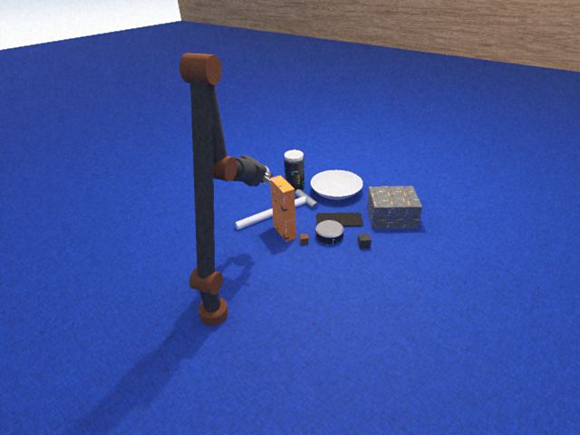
distance from the jar located at (294, 169) to the can located at (329, 232):
0.3 meters
pixel (465, 111) or the bowl located at (336, 184) in front:
the bowl located at (336, 184)
measured depth of the can located at (329, 232):
1.1 meters
the jar located at (294, 169) camera range:
1.3 meters
camera-nearest of pixel (367, 172) and the box located at (284, 207):
the box located at (284, 207)
3D dist the box located at (284, 207) to the bowl located at (336, 184):
0.4 meters
pixel (372, 156) observed depth:
1.6 meters
